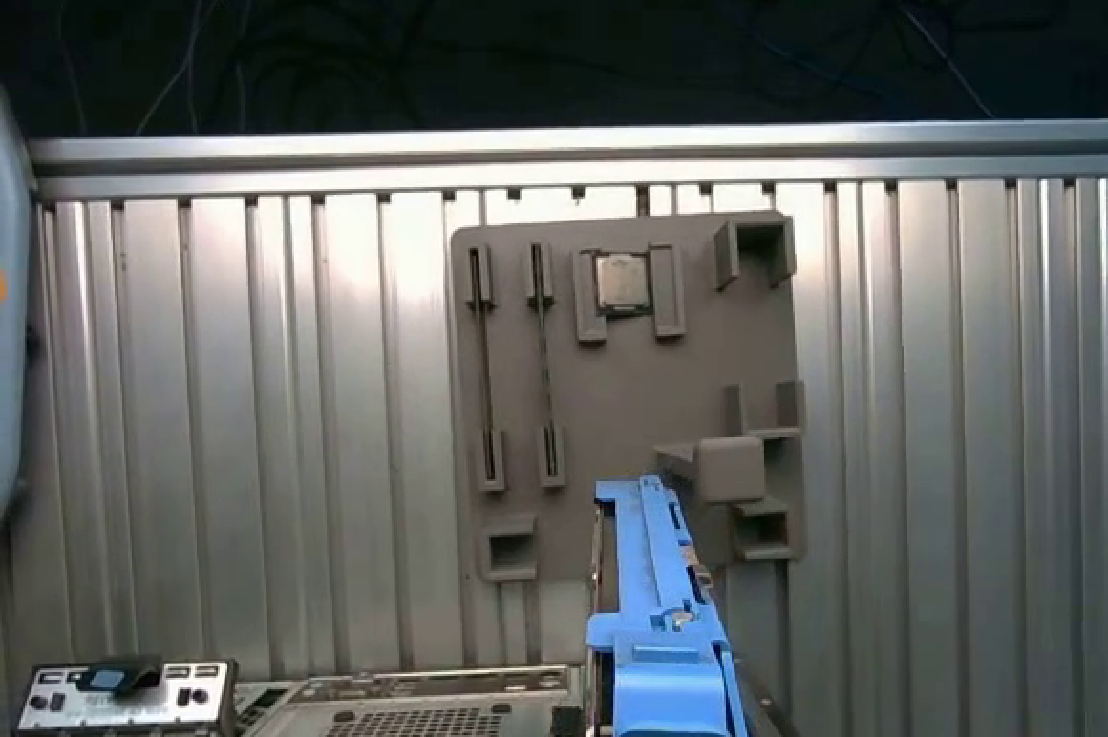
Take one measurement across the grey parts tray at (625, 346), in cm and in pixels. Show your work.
True span ≈ 20.6 cm
Edge pixels: (457, 407), (800, 387)
Apparent span = √((800 − 457)² + (407 − 387)²) = 344 px
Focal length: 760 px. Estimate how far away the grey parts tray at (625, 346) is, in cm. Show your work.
Distance = focal length × true span / apparent span = 760 × 20.6 / 344 = 45.5 cm
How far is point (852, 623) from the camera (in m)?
0.49
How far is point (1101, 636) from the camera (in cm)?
49.7
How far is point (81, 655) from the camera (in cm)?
46.1
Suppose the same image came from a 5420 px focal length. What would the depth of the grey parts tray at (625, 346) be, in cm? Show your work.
Distance = focal length × true span / apparent span = 5420 × 20.6 / 344 = 324.6 cm
